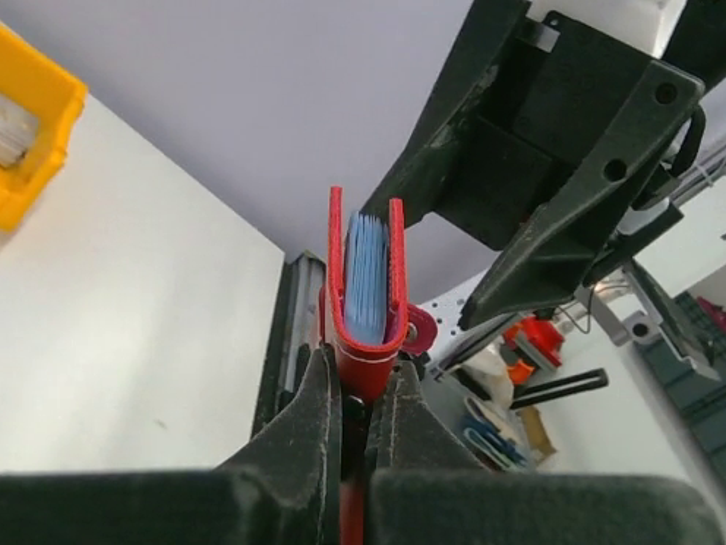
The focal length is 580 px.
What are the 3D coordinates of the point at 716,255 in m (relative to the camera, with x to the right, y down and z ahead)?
(1.672, -0.081, 2.593)

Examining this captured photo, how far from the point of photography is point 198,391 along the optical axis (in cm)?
54.0

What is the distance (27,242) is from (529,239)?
455 millimetres

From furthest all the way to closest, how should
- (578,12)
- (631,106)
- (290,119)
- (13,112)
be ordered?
(290,119)
(13,112)
(578,12)
(631,106)

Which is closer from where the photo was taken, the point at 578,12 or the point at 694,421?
the point at 578,12

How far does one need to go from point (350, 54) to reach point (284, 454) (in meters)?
0.720

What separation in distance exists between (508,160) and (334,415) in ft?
0.602

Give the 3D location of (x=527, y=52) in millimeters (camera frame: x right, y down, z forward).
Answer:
(70, -93, 241)

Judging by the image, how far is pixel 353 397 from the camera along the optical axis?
112mm

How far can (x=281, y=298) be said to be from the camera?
2.509ft

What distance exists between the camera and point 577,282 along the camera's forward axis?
0.242m

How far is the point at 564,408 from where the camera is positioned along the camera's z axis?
2.911 m

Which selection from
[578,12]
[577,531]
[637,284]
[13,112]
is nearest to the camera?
[577,531]

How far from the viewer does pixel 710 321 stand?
2.551m

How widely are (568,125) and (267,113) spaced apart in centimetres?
59.7

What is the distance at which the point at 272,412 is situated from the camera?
602 mm

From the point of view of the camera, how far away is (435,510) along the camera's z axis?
0.103 feet

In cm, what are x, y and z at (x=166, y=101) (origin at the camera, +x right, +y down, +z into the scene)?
(-25.1, -21.8, 76.2)

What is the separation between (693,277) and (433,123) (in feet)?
9.449

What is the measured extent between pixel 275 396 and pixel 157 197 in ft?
0.903

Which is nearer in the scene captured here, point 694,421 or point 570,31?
point 570,31

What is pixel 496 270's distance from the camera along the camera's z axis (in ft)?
0.652

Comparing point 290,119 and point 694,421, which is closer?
point 290,119
